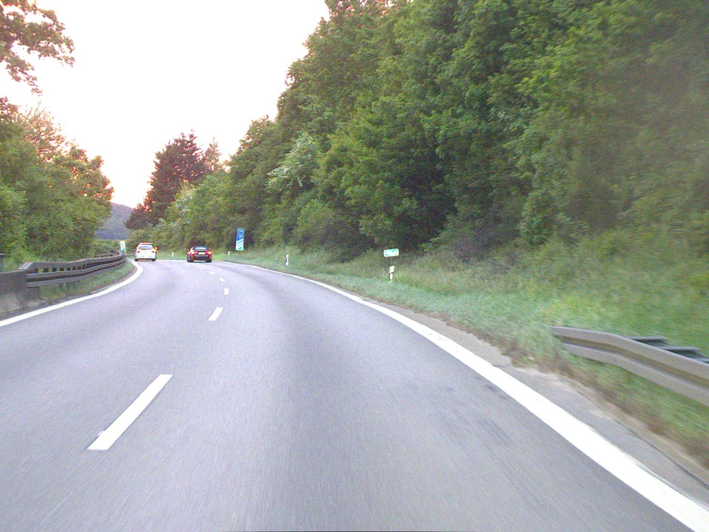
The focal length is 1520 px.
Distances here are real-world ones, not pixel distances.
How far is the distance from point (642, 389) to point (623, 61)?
2306 centimetres

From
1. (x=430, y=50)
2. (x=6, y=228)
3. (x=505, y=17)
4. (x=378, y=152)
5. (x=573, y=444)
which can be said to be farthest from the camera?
(x=378, y=152)

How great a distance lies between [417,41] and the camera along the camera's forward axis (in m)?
67.5

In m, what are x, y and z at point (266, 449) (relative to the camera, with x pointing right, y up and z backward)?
(-0.67, -1.39, -11.55)

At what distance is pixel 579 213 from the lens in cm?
4360

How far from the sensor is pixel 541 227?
45.5m

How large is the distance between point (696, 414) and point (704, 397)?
78 cm

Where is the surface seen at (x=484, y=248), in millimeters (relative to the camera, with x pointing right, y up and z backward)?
(4643, 647, -54518)

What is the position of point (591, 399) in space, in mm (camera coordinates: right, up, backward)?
(2429, -1353, -15582)

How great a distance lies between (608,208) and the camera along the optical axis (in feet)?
152

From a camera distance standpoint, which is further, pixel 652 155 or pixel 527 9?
pixel 527 9

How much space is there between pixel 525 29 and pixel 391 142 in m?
16.3

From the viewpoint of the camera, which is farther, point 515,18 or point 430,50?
point 430,50

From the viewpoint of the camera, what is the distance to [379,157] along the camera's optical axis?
6776 cm

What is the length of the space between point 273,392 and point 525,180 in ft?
125

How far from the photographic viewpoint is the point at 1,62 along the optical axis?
150 feet

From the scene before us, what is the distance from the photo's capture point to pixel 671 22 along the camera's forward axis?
31.0 metres

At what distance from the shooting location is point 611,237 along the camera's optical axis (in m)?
39.8

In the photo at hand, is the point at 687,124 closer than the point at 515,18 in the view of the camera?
Yes

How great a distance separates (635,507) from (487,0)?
162ft

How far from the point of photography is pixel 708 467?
10.6 m

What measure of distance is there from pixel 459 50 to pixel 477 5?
5.65m

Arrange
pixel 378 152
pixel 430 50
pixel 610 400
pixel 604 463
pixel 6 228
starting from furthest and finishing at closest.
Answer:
pixel 378 152 → pixel 430 50 → pixel 6 228 → pixel 610 400 → pixel 604 463
